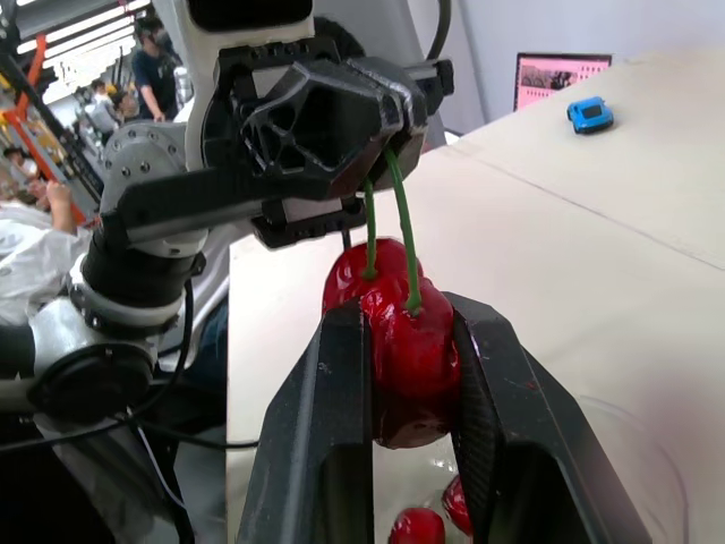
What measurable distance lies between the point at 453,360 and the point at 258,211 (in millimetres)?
88

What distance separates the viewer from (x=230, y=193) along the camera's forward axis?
136mm

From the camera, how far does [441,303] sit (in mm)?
81

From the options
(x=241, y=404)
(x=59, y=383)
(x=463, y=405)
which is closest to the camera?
(x=463, y=405)

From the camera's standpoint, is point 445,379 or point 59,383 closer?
point 445,379

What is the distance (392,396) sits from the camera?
74mm

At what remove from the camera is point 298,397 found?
2.50 inches

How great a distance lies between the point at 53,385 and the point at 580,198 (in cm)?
46.3

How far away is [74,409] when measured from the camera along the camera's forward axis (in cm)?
27.3

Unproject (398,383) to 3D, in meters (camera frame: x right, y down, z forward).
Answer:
(0.006, 0.019, 0.074)

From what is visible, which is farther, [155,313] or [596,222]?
[596,222]

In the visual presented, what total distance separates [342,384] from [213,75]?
11.2 centimetres

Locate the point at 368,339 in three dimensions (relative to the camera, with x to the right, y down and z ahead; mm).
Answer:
(1, 11, 75)

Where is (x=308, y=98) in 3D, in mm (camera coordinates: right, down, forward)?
(-13, -40, 102)

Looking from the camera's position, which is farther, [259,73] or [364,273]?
[259,73]

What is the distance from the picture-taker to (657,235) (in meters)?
0.36

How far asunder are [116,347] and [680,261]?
0.40m

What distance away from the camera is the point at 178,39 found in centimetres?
13.2

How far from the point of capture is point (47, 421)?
0.28 metres

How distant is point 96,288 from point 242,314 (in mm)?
233

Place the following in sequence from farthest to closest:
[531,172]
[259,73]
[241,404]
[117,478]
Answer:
[117,478]
[531,172]
[241,404]
[259,73]

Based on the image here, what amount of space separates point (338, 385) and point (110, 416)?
295 millimetres

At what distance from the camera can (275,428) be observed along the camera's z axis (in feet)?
0.20
